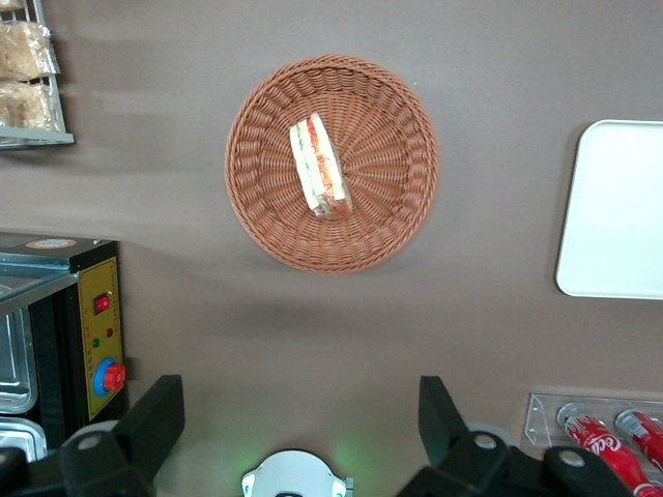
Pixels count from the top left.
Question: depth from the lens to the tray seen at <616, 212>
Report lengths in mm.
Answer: 605

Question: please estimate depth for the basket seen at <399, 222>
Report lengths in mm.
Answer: 582

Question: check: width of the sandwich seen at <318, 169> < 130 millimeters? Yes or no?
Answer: Yes.

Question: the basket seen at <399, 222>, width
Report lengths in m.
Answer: 0.291

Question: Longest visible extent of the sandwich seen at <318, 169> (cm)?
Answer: 13.5

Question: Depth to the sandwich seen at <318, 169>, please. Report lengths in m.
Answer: 0.503

